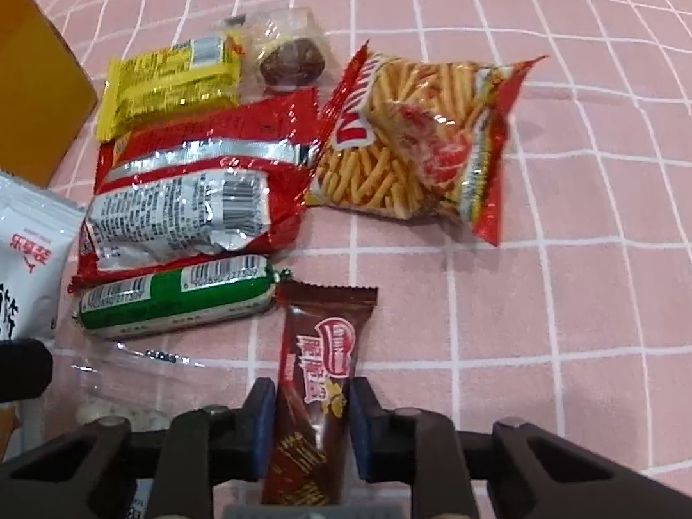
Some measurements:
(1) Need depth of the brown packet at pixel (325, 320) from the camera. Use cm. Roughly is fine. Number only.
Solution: 14
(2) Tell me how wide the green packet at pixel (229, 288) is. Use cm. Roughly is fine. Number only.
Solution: 2
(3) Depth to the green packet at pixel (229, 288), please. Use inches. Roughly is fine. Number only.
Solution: 7
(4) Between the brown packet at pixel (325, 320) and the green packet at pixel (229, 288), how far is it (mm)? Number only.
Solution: 48
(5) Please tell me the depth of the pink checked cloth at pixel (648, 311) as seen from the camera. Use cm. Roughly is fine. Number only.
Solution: 16
